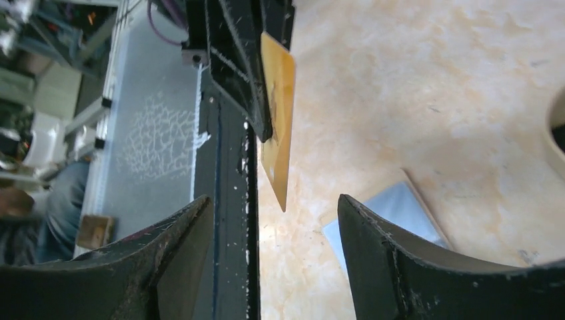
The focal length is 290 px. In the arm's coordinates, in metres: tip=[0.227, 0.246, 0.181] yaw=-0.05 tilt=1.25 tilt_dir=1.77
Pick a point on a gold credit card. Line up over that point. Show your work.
Gold credit card: at (279, 66)
Spot straight below the gripper: (382, 225)
Error right in the image ≈ 0.022 m (measured parallel to the ground, though from here the point appears left of the landing spot)
Error up in the image ≈ 0.056 m
Image right, in the arm's axes = (cos(yaw), sin(yaw)) = (cos(-0.05), sin(-0.05)) = (0.999, -0.050)
Image up, in the arm's axes = (-sin(yaw), cos(yaw)) = (0.050, 0.999)
Move = error right * image right + error up * image up = 0.022 * (0.999, -0.050) + 0.056 * (0.050, 0.999) = (0.025, 0.055) m
Goal = tip + move = (0.227, 0.246) + (0.025, 0.055) = (0.252, 0.301) m
Distance to move = sqrt(0.025^2 + 0.055^2) = 0.060 m
Already lined up (within 0.02 m)? 0.060 >= 0.02, so no
